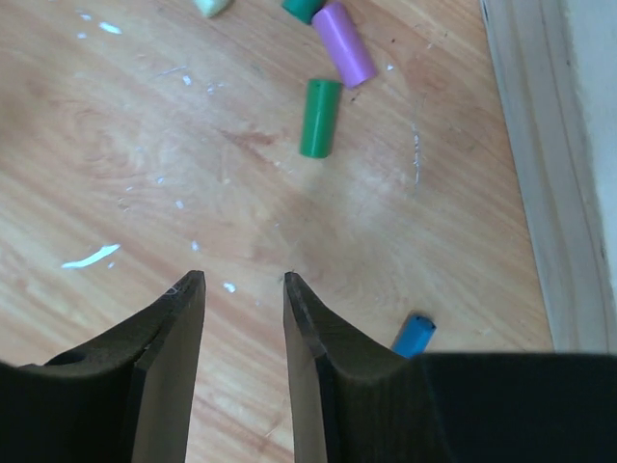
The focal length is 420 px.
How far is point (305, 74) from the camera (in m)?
0.17
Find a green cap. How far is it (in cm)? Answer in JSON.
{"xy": [322, 89], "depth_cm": 15.8}
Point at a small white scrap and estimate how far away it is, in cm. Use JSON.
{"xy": [106, 250], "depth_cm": 20.4}
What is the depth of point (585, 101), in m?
0.11
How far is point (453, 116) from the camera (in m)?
0.16
